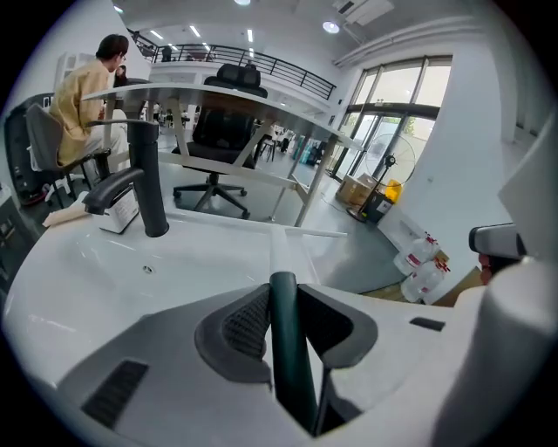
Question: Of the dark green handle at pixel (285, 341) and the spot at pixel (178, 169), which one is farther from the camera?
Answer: spot at pixel (178, 169)

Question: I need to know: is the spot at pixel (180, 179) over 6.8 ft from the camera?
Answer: no

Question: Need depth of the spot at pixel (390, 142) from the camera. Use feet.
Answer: 7.4

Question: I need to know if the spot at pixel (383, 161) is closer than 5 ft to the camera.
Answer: no

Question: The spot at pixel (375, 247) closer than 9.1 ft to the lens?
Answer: yes

